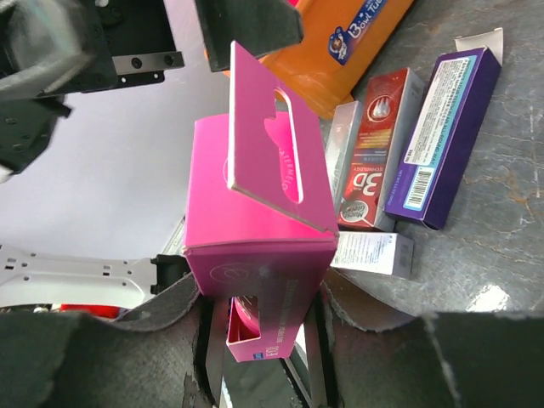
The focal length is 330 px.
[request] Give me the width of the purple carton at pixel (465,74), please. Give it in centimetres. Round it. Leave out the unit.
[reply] 6
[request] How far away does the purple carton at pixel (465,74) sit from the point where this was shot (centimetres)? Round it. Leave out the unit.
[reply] 33
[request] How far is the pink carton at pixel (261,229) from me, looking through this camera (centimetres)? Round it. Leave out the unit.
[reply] 7
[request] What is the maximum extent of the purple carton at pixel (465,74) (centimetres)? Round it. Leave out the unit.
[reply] 21
